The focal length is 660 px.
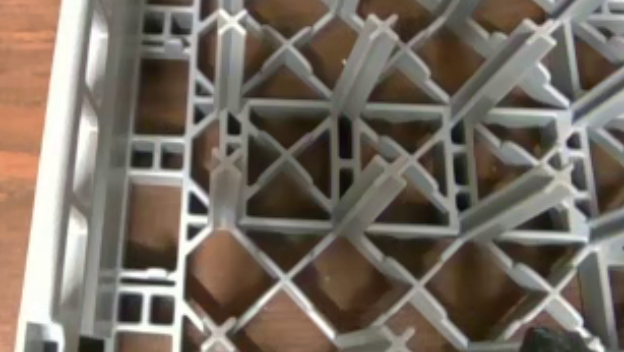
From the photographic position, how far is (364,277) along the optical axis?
29.8cm

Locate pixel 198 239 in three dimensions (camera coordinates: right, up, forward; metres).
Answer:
(-0.049, -0.027, 0.281)

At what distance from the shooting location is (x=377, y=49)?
0.24 meters

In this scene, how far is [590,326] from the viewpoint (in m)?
0.29

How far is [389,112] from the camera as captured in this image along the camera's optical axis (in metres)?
0.31

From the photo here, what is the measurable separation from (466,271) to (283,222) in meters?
0.08

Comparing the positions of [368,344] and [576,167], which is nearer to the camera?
[368,344]

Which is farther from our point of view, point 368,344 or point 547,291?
point 547,291

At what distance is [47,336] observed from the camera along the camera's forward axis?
193mm

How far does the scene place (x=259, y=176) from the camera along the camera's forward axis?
296mm

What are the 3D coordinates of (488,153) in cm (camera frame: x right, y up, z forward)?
(7.6, 1.0, 31.2)

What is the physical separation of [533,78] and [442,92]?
0.138ft

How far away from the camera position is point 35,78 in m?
0.31

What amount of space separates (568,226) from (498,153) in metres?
0.04

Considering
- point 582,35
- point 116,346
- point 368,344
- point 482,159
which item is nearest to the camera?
point 368,344

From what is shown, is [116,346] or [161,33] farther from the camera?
[161,33]

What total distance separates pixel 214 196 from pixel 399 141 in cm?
9.3

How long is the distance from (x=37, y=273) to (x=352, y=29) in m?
0.20

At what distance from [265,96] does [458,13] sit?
9.7 cm

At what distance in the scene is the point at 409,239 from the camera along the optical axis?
0.978ft

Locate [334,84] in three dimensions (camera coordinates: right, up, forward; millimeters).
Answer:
(9, 43, 316)

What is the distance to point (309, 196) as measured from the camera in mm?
294

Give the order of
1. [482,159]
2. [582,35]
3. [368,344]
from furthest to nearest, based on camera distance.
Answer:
1. [582,35]
2. [482,159]
3. [368,344]
